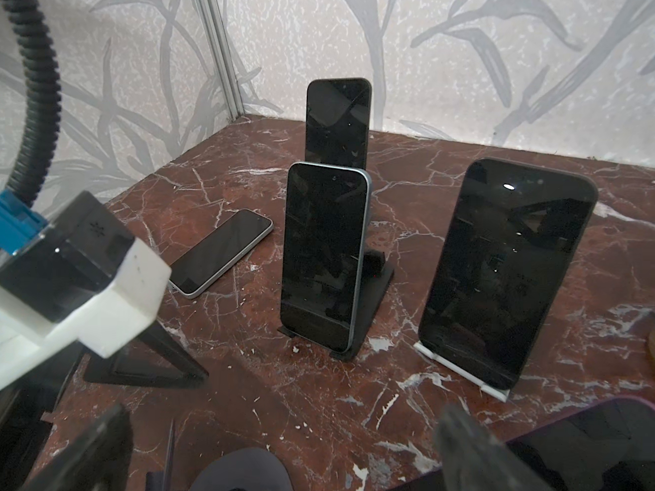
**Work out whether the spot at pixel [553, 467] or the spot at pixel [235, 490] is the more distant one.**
The spot at pixel [235, 490]

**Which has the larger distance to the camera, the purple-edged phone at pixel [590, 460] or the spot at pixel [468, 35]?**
The spot at pixel [468, 35]

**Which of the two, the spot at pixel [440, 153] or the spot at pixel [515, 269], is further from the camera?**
The spot at pixel [440, 153]

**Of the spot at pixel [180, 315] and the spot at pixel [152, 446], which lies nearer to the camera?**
The spot at pixel [152, 446]

